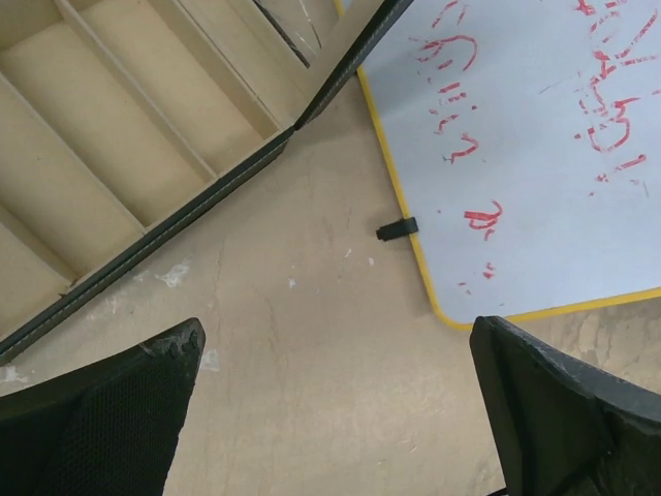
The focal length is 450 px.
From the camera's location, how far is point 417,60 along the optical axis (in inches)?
13.53

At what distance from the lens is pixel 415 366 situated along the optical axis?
385 millimetres

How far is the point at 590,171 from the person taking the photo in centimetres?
28.6

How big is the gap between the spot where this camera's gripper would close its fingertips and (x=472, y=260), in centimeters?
22.1

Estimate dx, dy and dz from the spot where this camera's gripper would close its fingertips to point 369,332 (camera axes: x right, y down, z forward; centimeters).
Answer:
(2.8, 4.5, 22.8)

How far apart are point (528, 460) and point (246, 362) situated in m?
0.27

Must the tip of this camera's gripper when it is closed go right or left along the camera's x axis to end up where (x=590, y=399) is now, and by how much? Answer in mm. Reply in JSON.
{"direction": "right", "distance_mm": 43}

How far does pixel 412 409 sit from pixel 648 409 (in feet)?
1.08

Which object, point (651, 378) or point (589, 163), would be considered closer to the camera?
point (589, 163)

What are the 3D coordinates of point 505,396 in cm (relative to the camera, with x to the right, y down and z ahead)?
(5.1, 4.3, 12.4)

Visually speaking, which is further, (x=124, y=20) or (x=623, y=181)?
(x=124, y=20)

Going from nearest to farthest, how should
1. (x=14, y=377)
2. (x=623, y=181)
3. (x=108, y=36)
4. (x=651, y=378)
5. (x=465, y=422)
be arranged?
(x=623, y=181) < (x=14, y=377) < (x=108, y=36) < (x=465, y=422) < (x=651, y=378)

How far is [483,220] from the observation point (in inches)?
13.07

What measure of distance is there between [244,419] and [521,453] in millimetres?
268

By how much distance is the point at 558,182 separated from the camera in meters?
0.30

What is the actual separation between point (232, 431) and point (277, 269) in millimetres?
127

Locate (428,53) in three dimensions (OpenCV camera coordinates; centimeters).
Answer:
(7.6, -15.1, 33.9)

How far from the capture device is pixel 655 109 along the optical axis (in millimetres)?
260

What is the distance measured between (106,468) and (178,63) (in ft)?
1.06

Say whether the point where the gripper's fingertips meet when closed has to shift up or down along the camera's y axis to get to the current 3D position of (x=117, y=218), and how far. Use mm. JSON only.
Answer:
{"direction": "up", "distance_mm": 47}

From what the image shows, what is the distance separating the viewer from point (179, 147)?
335mm

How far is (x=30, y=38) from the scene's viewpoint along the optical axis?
32.1cm

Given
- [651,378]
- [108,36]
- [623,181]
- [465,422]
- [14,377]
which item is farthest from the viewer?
[651,378]

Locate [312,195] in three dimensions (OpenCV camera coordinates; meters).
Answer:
(-0.014, -0.043, 0.376)

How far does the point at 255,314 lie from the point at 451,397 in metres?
0.19

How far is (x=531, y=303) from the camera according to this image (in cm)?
32.0

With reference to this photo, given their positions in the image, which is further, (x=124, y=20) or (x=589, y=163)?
(x=124, y=20)
